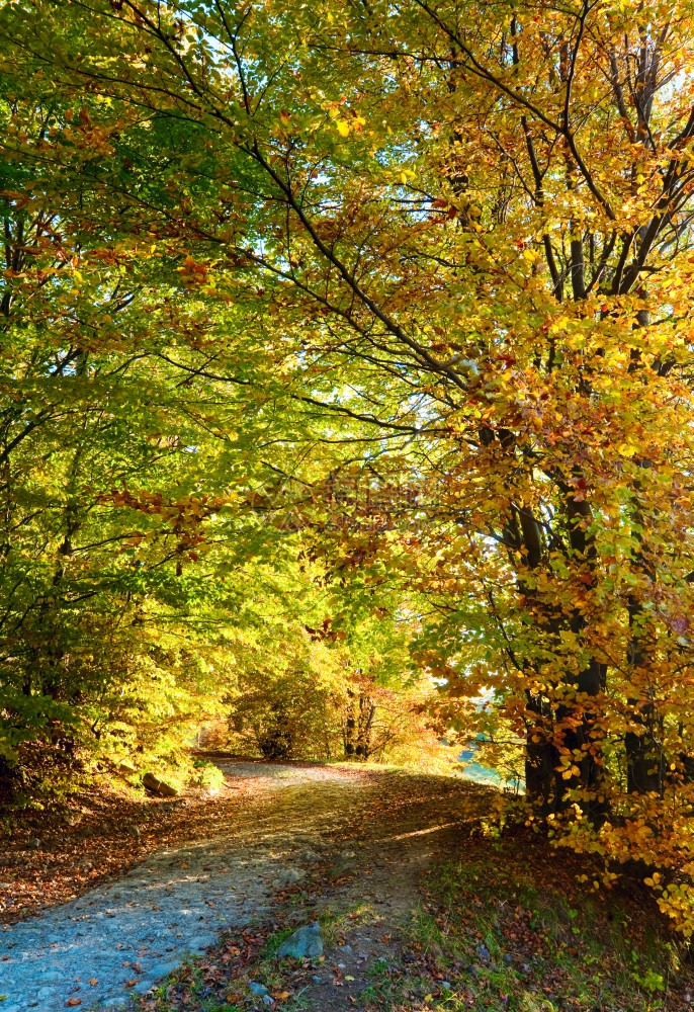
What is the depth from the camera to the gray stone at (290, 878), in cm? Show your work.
Opposite edges: (272, 883), (305, 871)
Physical size parallel to the image plane ~ 40.6 cm
Size in pixels = sqrt((305 - 272)**2 + (883 - 871)**2) = 35 px
Focal length ~ 610 px
Depth = focal length * physical size / size in pixels = 610 * 40.6 / 35 = 707.6 cm
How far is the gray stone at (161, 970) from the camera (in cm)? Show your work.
Opposite edges: (143, 966), (180, 962)
Physical size parallel to the image plane ~ 30.4 cm
Size in pixels = sqrt((180 - 143)**2 + (966 - 962)**2) = 37 px
Depth = focal length * physical size / size in pixels = 610 * 30.4 / 37 = 501.2 cm
